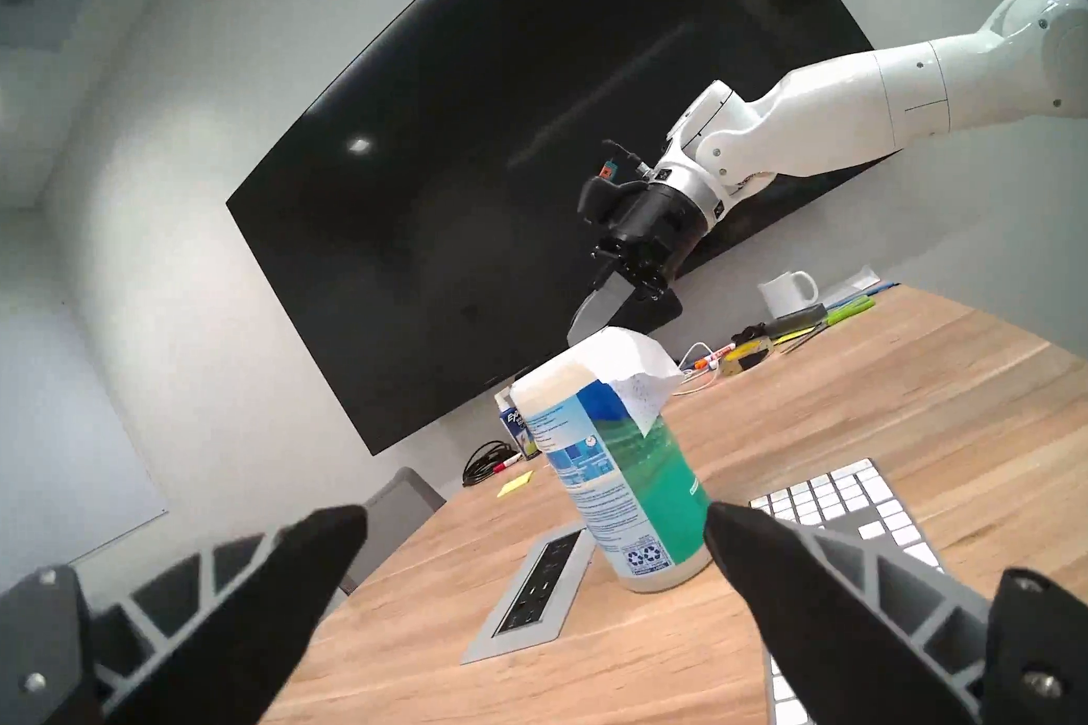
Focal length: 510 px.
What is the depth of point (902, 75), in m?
0.351
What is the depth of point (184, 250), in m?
1.805
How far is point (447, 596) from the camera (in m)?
0.689
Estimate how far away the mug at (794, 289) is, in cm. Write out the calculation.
True size ~ 11.5 cm
Edge pixels: (766, 303), (814, 281)
Apparent size = sqrt((814 - 766)**2 + (303 - 281)**2) = 53 px
Distance from the camera = focal length * true size / apparent size = 510 * 11.5 / 53 = 110.7 cm
